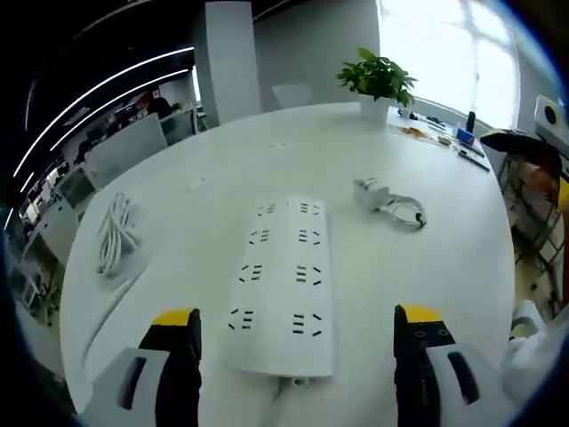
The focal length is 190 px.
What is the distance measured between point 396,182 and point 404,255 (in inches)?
6.82

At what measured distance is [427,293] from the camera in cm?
15.1

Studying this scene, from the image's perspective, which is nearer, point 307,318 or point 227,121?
point 307,318

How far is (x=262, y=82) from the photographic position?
7.300 ft

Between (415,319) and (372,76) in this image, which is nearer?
(415,319)

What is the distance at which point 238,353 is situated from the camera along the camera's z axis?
0.352 feet

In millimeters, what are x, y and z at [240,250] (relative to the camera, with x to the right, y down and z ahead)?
(-62, 34, 218)

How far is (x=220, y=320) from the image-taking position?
0.503ft

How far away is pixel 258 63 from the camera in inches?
81.10

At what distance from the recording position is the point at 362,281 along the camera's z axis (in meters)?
0.175

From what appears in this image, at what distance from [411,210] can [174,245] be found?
1.157ft

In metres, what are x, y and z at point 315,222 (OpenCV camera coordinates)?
(0.025, 0.001, 0.209)

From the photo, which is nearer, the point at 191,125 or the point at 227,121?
the point at 191,125

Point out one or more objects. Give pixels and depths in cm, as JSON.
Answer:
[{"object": "light power strip", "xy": [284, 284], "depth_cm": 14.8}, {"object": "smooth white desk", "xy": [444, 258], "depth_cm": 17.7}]

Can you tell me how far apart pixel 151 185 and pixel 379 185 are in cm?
52.4

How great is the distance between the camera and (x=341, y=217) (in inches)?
9.75

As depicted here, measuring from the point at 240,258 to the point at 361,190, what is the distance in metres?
0.182

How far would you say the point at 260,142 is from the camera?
0.507m
